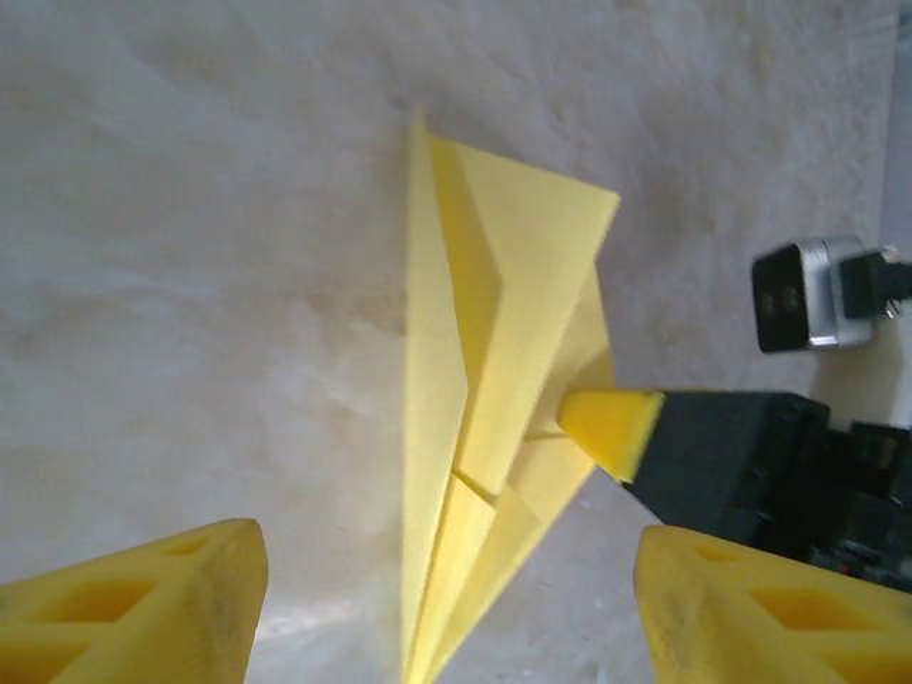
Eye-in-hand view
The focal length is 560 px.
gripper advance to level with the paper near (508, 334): 8.6 cm
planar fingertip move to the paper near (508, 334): 1.7 cm to the right, 0.1 cm up
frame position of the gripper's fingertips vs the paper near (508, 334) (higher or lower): lower
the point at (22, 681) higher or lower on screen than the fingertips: lower
